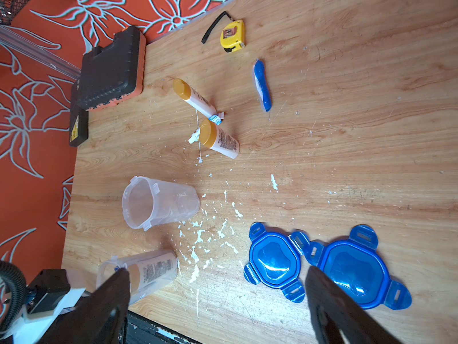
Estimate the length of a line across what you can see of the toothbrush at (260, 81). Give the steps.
True size ≈ 10.5 cm
Edges: (256, 60), (266, 112)
Apparent size = √((266 − 256)² + (112 − 60)²) = 53 px
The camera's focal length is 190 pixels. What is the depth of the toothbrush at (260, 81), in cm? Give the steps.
Depth = focal length × true size / apparent size = 190 × 10.5 / 53 = 37.6 cm
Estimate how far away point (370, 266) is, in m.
0.269
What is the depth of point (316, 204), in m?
0.319
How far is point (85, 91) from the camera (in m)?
0.635
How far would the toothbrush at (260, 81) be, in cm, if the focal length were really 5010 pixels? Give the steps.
Depth = focal length × true size / apparent size = 5010 × 10.5 / 53 = 992.5 cm
